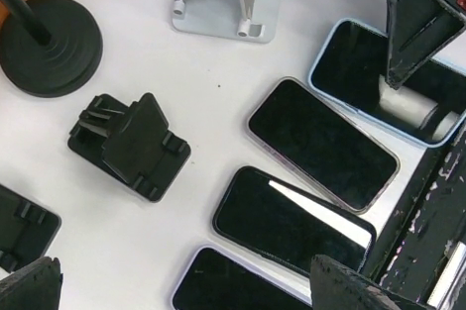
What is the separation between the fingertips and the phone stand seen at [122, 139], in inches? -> 8.5 in
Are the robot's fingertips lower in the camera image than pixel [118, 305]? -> nope
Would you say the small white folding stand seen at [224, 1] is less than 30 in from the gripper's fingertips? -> yep
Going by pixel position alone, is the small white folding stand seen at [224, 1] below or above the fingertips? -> above
